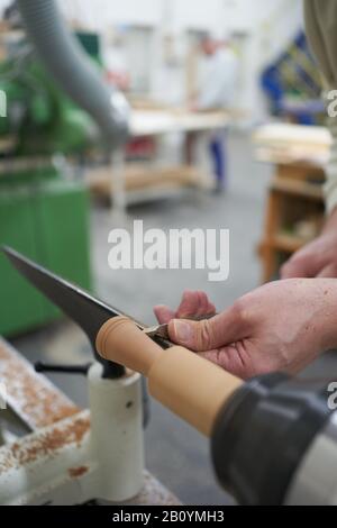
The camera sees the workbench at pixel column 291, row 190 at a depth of 4.05m.
